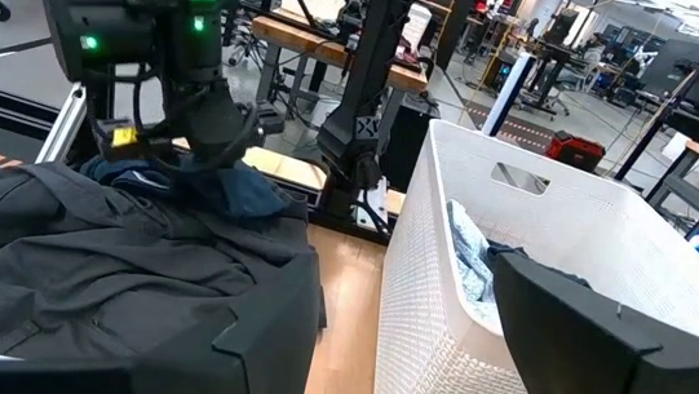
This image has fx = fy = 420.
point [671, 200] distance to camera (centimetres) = 347.7
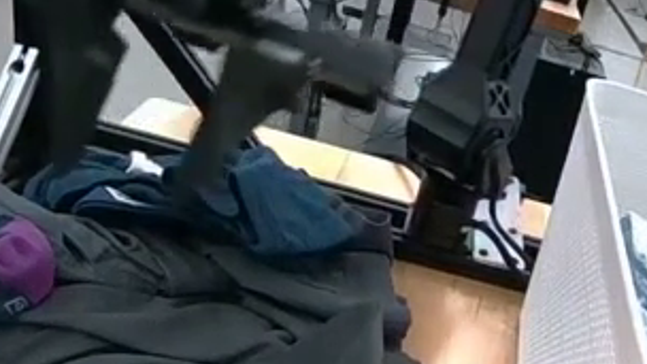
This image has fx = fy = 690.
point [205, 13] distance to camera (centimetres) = 31.1
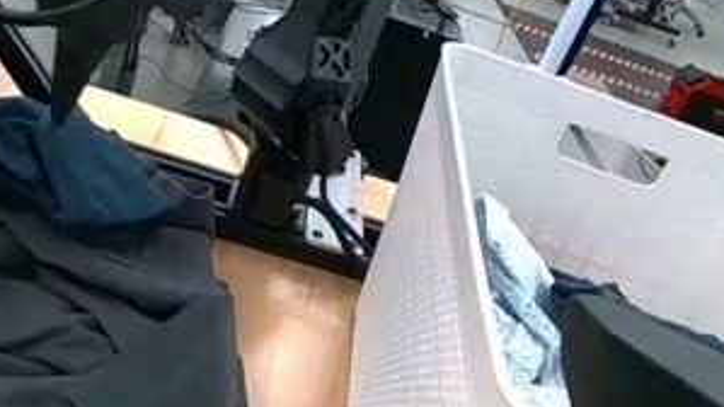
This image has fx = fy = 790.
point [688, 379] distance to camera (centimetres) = 7.8
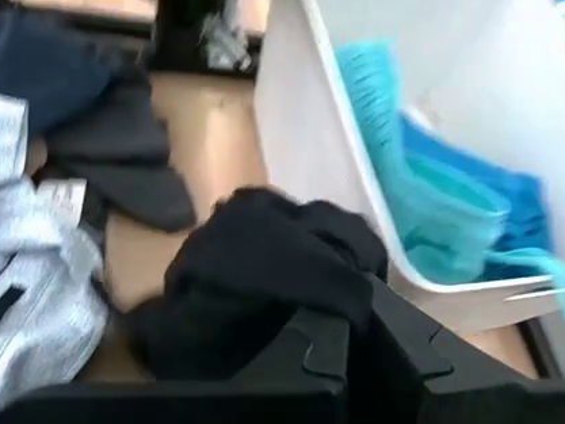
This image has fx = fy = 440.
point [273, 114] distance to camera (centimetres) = 45.6
